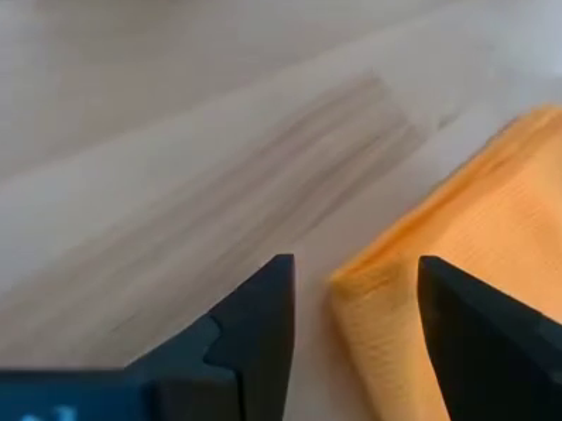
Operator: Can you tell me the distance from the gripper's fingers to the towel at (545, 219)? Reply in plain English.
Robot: The separation between the fingertips and the towel at (545, 219) measures 11.4 centimeters.
